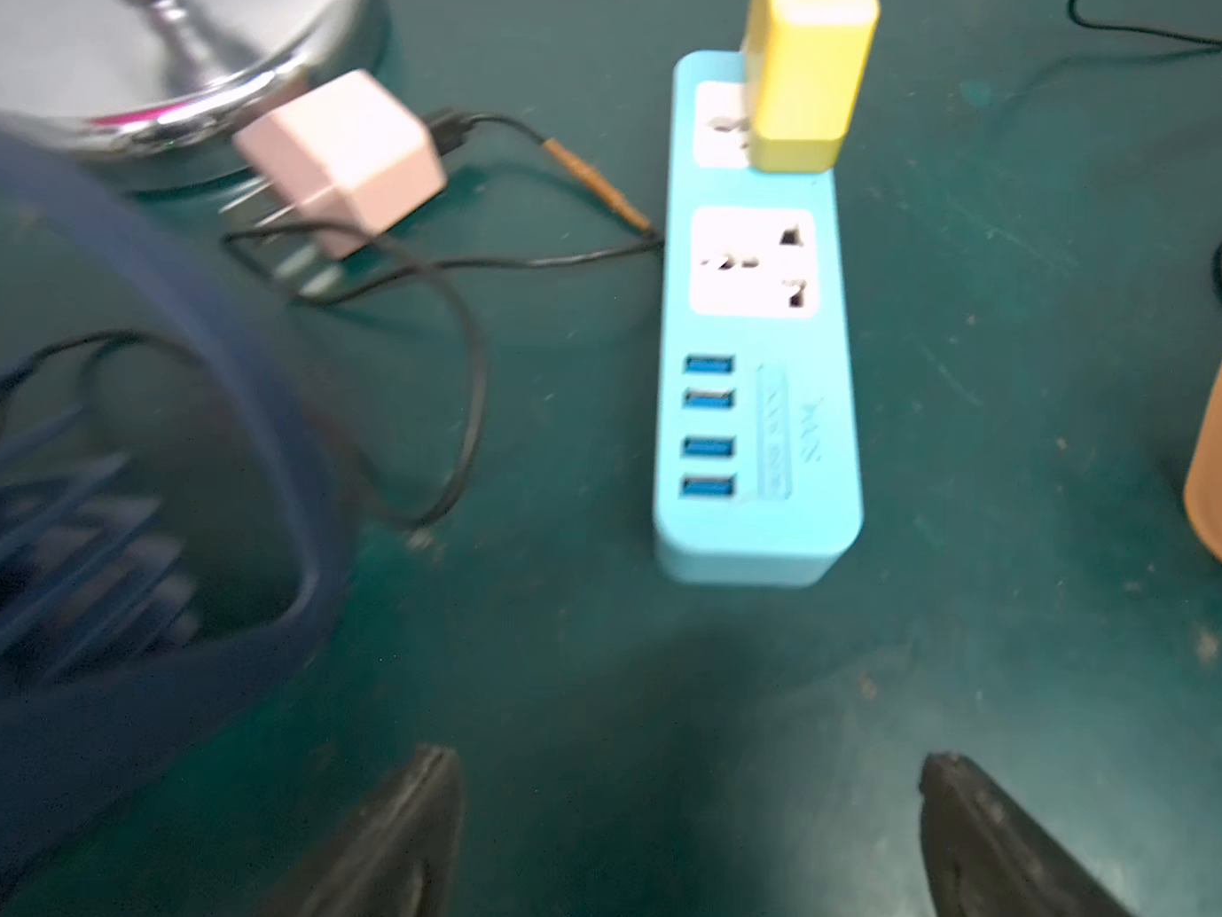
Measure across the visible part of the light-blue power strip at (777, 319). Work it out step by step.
True size: about 4.7 cm
Edge pixels: (663, 316), (845, 321)
Apparent size = sqrt((845 - 663)^2 + (321 - 316)^2) = 182 px
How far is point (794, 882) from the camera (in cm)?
13.5
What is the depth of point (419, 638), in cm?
15.1
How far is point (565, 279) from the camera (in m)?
0.191
